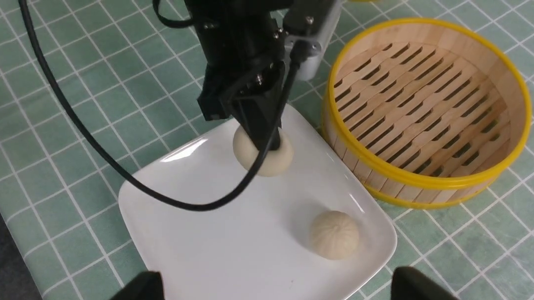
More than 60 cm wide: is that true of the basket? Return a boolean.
False
